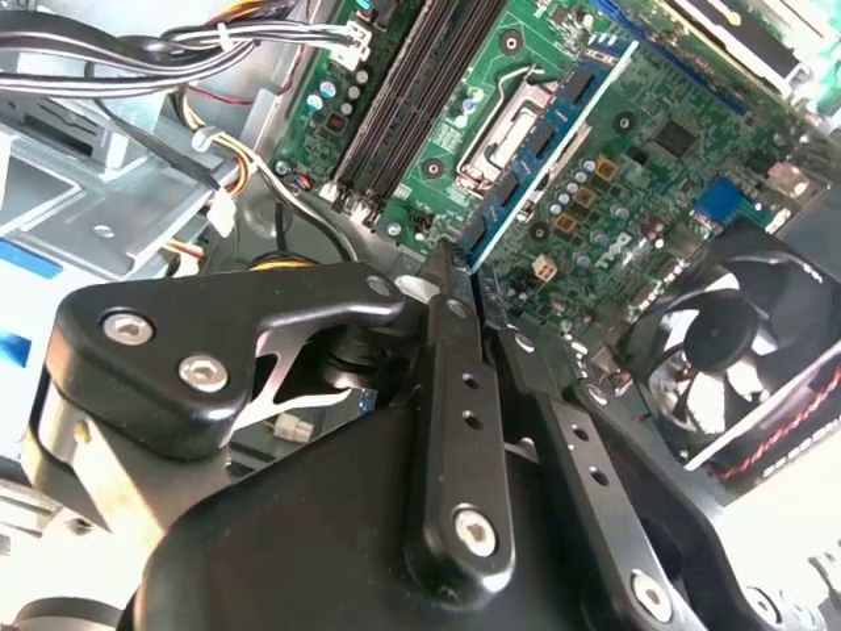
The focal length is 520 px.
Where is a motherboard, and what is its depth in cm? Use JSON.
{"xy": [576, 180], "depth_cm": 29.5}
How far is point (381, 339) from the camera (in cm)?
11.6
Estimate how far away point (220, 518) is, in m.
0.06
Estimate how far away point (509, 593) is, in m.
0.07
